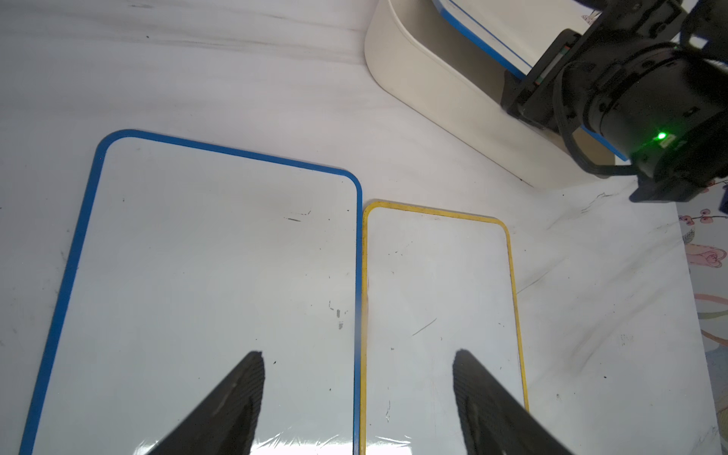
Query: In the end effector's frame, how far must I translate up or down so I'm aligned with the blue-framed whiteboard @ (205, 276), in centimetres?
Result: 3.7 cm down
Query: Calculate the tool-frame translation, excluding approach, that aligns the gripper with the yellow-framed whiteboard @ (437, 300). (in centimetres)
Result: 8.3 cm right, then 10.8 cm down
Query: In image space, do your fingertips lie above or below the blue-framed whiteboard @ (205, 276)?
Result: below
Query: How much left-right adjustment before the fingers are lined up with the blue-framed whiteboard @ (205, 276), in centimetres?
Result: 12.3 cm left
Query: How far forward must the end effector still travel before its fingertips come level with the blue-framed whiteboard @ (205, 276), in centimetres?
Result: ~9.8 cm
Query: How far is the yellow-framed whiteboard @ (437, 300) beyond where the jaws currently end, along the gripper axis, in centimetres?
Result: ~14.9 cm
